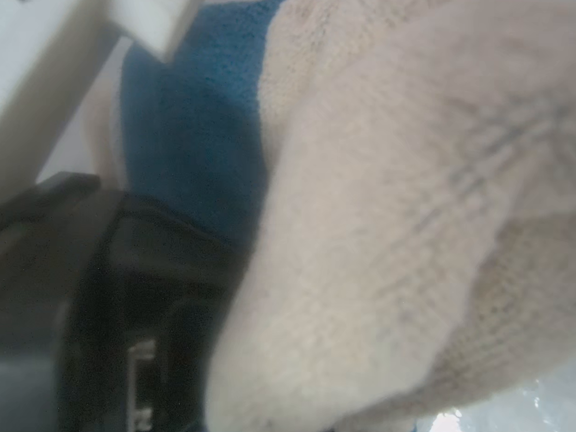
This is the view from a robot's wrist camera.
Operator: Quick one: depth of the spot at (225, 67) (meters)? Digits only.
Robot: 0.09
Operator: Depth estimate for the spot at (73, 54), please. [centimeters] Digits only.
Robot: 6
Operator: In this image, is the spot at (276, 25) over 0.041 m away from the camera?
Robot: yes
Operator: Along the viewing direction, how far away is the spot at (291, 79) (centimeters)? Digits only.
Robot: 8
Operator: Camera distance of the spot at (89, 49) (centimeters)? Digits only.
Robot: 6
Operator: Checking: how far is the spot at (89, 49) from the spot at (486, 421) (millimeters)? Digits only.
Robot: 169
